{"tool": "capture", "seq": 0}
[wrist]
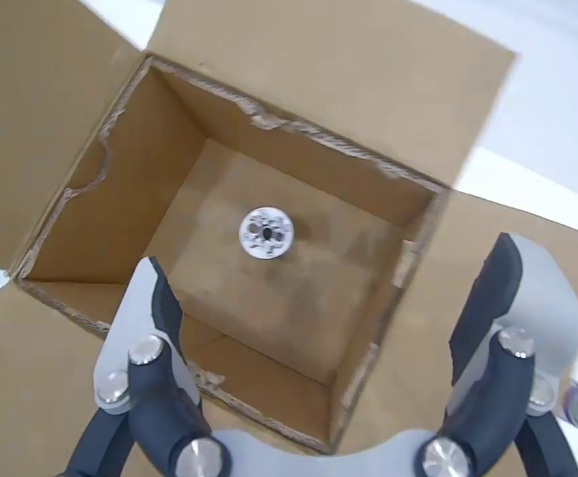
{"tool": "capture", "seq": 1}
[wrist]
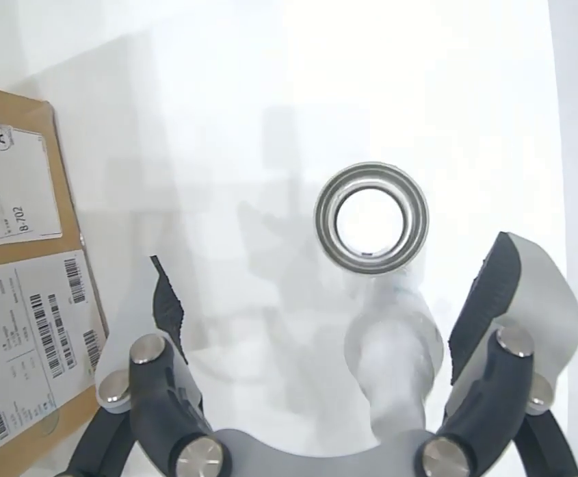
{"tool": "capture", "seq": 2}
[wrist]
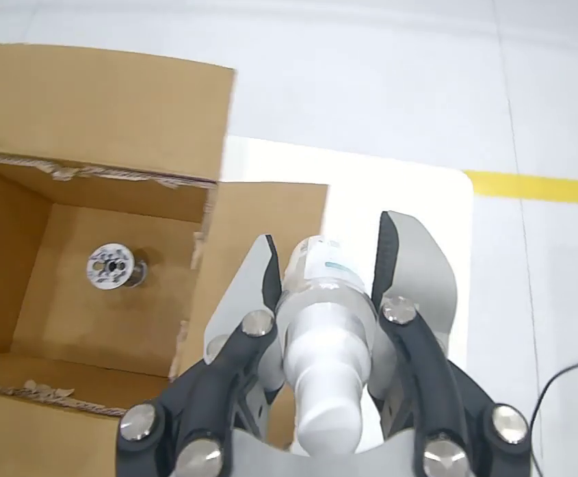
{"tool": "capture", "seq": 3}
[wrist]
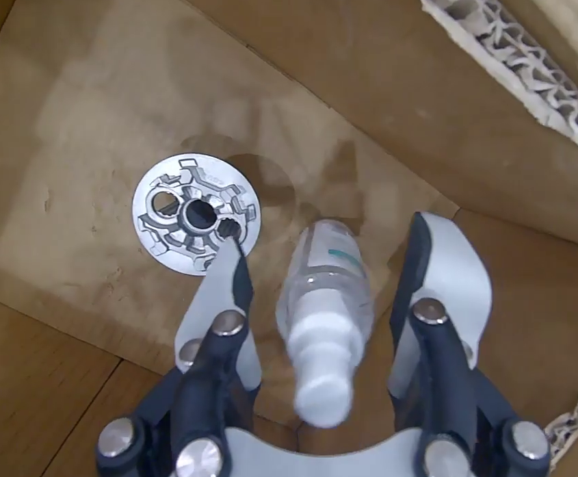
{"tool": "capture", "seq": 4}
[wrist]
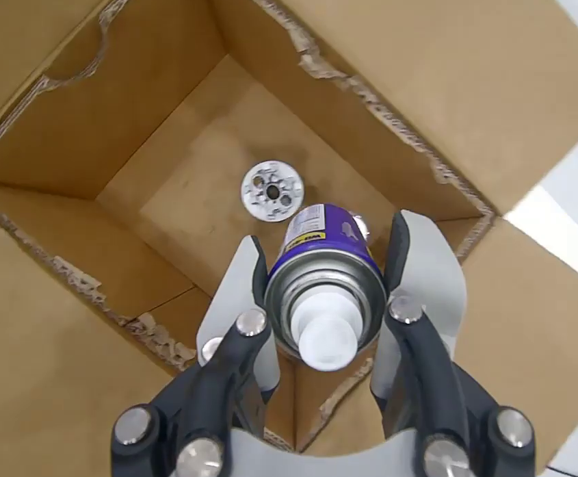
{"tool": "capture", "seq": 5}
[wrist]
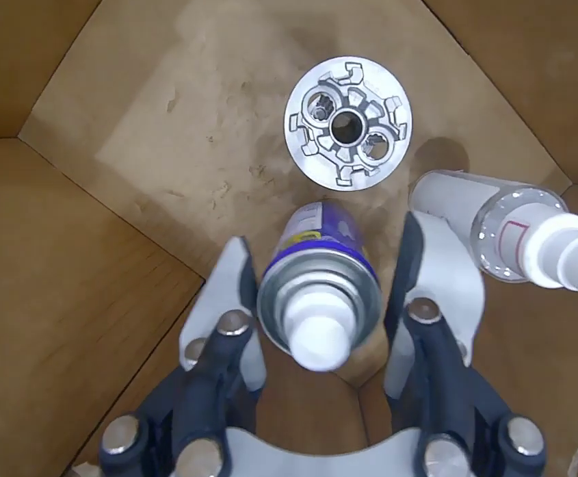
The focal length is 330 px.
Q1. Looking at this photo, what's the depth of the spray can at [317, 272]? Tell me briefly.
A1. Somewhere near 10.4 cm.

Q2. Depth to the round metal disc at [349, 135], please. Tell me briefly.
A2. Its depth is about 19.1 cm.

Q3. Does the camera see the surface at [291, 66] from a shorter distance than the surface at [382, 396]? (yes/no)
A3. yes

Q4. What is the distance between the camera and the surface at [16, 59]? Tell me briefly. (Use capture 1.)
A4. 26.2 cm or so.

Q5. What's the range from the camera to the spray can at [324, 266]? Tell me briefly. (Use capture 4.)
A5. The depth is 10.6 cm.

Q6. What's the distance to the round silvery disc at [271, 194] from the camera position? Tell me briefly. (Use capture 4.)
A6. That's 33.8 cm.

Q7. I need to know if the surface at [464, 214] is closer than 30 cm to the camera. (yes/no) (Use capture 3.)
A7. yes

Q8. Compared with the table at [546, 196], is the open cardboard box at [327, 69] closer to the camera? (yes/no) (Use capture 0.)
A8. yes

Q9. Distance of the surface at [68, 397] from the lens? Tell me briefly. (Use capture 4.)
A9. I'd estimate 22.3 cm.

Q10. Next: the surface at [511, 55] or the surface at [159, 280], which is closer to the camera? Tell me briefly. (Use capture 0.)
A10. Looks like the surface at [159, 280].

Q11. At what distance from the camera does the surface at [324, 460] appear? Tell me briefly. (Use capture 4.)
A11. Around 6.2 cm.

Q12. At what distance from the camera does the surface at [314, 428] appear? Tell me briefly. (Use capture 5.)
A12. Its depth is about 20.2 cm.

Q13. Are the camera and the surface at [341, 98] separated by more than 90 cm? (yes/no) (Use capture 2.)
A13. yes

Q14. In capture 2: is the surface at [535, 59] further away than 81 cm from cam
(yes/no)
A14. yes

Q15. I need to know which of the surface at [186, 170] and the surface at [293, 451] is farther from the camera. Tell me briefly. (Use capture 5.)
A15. The surface at [186, 170] sits farther back.

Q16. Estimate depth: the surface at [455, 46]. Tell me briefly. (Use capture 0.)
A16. I'd say 24.3 cm.

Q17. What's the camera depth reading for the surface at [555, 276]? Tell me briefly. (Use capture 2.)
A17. It's 98.2 cm away.

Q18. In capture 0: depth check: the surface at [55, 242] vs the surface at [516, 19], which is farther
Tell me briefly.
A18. The surface at [516, 19].

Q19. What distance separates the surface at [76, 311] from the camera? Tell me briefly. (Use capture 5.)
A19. Roughly 15.9 cm from the viewpoint.

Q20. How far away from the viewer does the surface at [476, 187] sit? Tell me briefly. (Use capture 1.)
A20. Its depth is about 18.2 cm.

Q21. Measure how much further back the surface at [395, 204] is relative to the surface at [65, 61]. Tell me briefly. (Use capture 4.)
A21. It's 13.7 cm deeper.

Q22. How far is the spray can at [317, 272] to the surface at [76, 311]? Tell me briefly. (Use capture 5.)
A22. approx 11.7 cm

